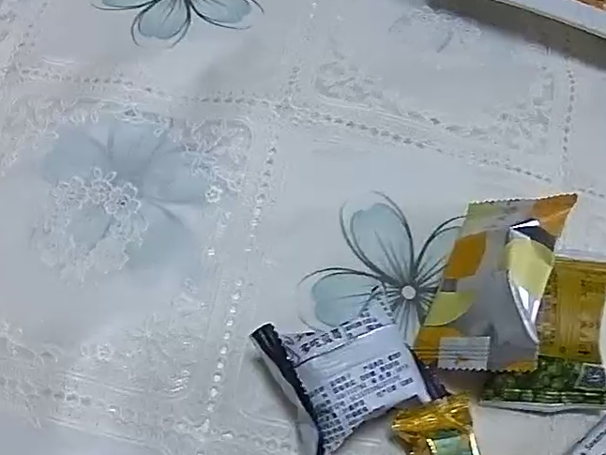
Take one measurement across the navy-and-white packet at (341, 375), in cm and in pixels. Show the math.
Real size: about 4.2 cm
Endpoints: (294, 398), (407, 344)
Apparent size = sqrt((407 - 294)^2 + (398 - 344)^2) = 125 px
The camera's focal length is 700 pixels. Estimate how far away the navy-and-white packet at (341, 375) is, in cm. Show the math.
Distance from the camera = focal length * real size / apparent size = 700 * 4.2 / 125 = 23.5 cm
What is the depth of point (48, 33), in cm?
28.3
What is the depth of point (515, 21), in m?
0.317
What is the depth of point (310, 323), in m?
0.256
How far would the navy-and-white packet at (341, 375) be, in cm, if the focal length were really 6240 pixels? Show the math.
Distance from the camera = focal length * real size / apparent size = 6240 * 4.2 / 125 = 209.7 cm
